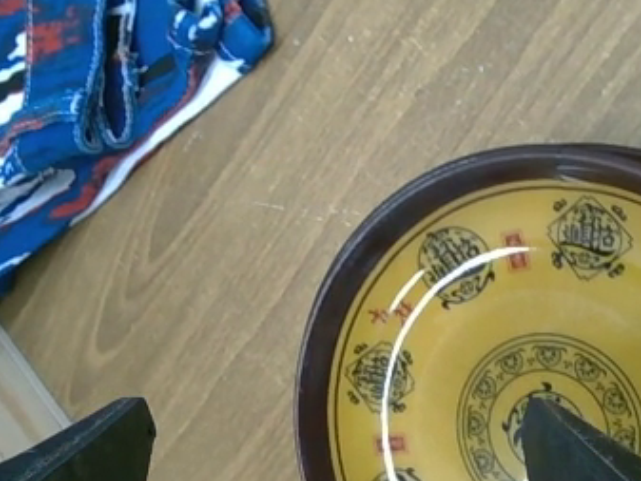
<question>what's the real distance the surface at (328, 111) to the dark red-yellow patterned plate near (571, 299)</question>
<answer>4.8 inches</answer>
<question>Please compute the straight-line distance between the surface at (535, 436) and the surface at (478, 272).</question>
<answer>3.2 inches</answer>
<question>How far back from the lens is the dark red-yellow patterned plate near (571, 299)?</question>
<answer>7.7 inches</answer>
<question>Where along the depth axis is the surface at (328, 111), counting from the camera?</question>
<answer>11.0 inches</answer>
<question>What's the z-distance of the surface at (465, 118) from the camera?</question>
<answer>9.6 inches</answer>
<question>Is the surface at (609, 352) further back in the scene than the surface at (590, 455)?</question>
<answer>yes</answer>
